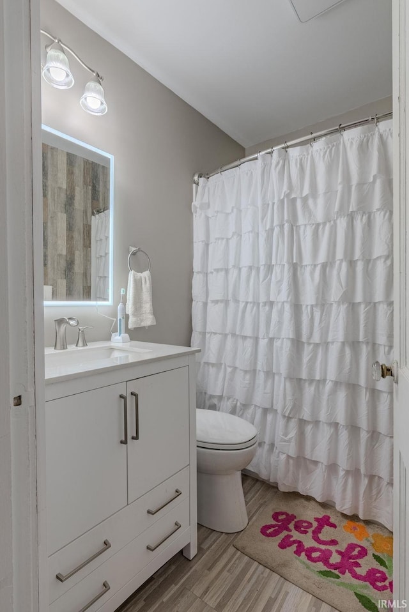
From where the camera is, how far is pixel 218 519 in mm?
1628

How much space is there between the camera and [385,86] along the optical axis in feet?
6.88

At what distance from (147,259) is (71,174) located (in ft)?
2.00

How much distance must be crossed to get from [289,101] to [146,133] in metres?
1.05

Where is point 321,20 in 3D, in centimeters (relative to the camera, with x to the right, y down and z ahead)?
(58, -141, 163)

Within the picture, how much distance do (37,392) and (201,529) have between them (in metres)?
1.55

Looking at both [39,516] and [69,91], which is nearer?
[39,516]

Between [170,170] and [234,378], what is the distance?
1429 mm

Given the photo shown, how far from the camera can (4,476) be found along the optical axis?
0.42 meters

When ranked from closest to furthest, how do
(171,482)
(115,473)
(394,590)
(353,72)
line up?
(394,590) → (115,473) → (171,482) → (353,72)

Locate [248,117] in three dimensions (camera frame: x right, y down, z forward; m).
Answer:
(0.33, -1.40, 2.45)

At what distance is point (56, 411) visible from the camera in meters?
0.93

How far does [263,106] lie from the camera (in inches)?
91.4

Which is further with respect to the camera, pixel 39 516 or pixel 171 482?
pixel 171 482

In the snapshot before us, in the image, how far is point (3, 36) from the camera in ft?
1.39

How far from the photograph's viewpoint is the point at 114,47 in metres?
1.77

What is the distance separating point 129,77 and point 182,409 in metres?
1.82

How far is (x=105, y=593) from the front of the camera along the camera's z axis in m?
1.08

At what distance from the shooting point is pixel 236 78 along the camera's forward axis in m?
2.05

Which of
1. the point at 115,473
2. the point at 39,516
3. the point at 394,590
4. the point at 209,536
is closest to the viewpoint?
the point at 39,516

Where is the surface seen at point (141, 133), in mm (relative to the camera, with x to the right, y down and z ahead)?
(-370, -1017, 1935)

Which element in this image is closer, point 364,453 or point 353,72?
point 364,453

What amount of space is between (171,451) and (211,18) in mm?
2039
